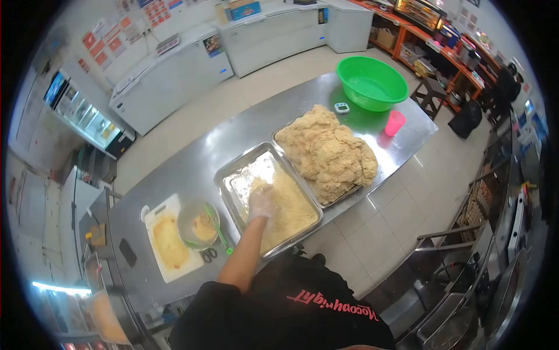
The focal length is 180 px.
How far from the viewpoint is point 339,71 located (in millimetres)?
735

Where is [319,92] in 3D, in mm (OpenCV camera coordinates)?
(212, -459, 850)

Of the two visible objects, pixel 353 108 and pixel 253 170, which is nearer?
pixel 253 170

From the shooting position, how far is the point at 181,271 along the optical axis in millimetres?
590

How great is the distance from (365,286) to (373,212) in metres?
0.641

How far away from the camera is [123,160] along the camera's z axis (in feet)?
6.393

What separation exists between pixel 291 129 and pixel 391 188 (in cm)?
130.1

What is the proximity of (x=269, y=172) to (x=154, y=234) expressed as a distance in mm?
609

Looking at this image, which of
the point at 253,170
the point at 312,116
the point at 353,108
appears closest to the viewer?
the point at 312,116

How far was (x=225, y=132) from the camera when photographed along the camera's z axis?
2.779 ft

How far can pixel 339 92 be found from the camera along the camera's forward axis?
32.84 inches

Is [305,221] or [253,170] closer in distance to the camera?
[305,221]

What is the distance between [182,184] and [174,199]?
8.0 centimetres

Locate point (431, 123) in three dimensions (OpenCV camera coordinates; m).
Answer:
(0.863, -0.322, 0.706)

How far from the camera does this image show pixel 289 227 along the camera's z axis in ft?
1.997

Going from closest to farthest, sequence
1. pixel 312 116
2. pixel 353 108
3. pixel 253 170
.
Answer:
pixel 312 116, pixel 253 170, pixel 353 108

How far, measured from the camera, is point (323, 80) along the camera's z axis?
0.875 m

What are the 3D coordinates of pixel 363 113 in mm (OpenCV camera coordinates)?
(418, -330, 778)

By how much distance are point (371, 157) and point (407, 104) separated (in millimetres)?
529

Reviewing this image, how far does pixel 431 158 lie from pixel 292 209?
6.977ft

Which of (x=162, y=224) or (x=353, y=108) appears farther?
(x=353, y=108)

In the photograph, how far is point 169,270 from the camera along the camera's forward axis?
1.918 feet

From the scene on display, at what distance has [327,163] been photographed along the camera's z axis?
54.8cm
